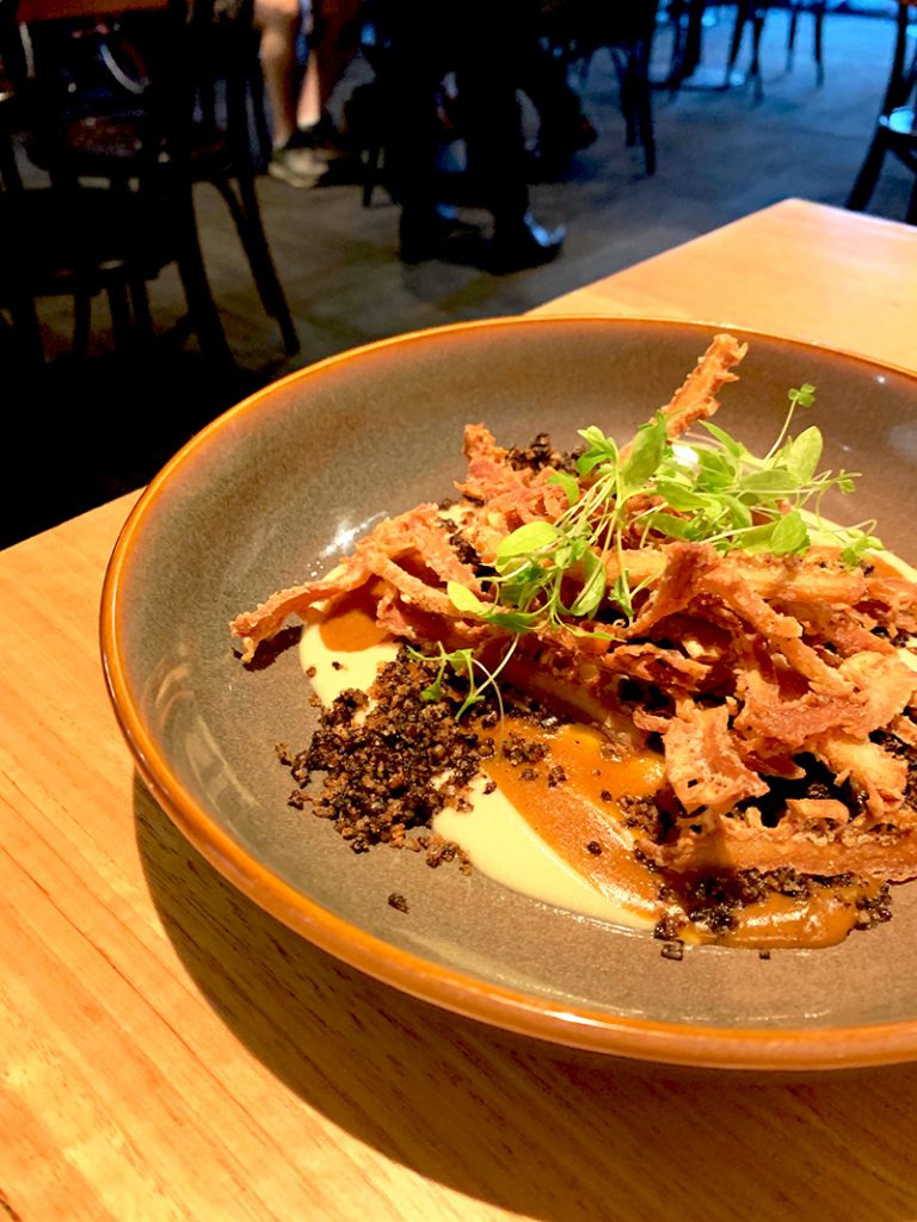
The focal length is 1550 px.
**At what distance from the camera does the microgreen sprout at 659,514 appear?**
about 13.8 in

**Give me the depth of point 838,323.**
about 19.8 in

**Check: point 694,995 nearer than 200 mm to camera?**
no

